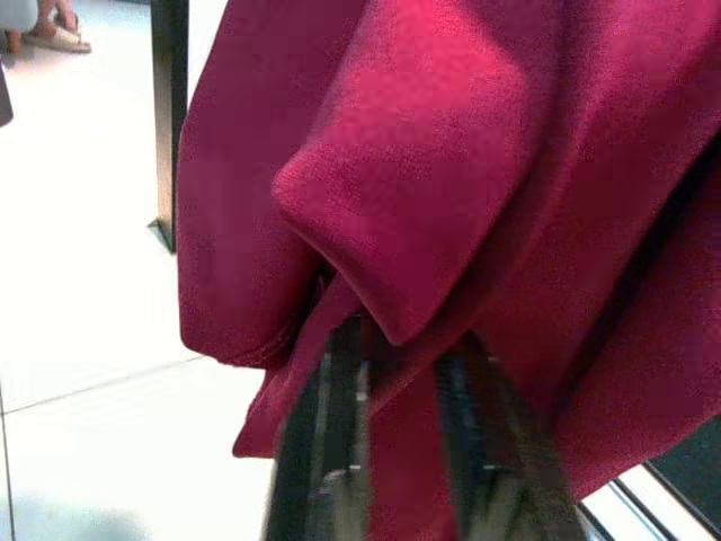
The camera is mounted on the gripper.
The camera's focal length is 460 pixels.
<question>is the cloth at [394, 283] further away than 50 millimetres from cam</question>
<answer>Yes.</answer>
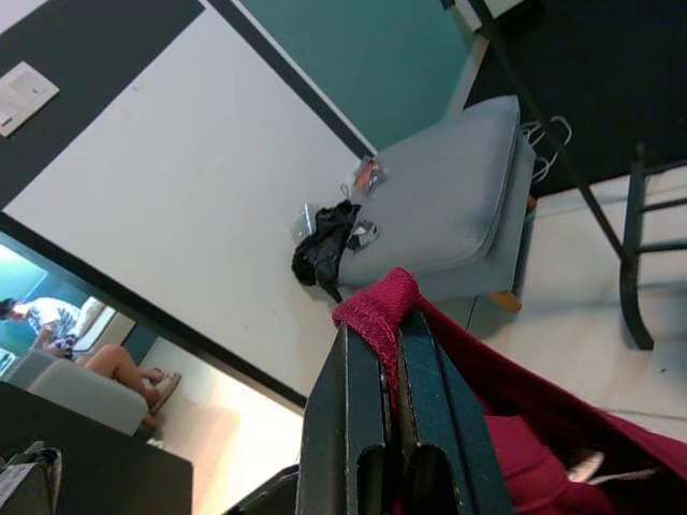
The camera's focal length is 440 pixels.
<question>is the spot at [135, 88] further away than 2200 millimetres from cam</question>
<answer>No.</answer>
